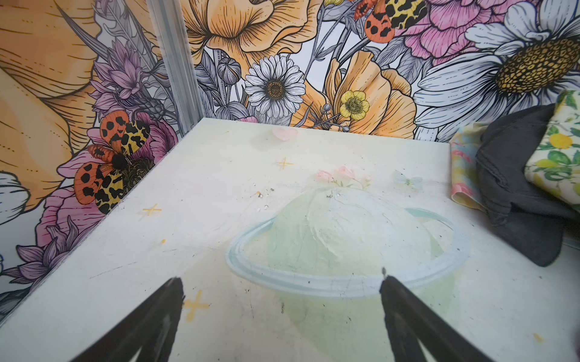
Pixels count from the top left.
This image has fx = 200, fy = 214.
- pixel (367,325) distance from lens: 175 millimetres
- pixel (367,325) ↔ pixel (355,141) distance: 293 millimetres
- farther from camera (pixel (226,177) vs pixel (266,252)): pixel (226,177)
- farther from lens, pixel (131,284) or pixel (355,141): pixel (355,141)
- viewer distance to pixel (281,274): 206 millimetres
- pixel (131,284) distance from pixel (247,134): 283 millimetres
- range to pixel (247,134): 406 millimetres
